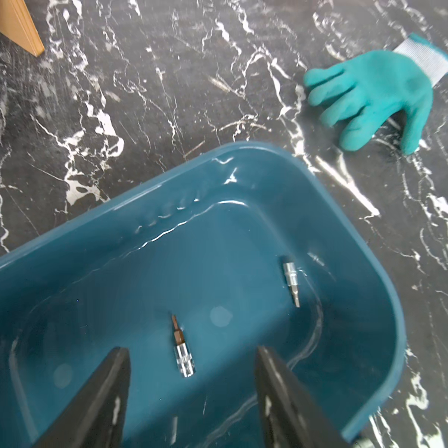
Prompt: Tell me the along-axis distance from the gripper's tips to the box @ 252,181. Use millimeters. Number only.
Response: 131

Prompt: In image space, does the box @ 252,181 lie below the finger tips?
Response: no

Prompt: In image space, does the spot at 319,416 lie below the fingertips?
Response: yes

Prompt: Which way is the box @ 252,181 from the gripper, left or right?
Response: right

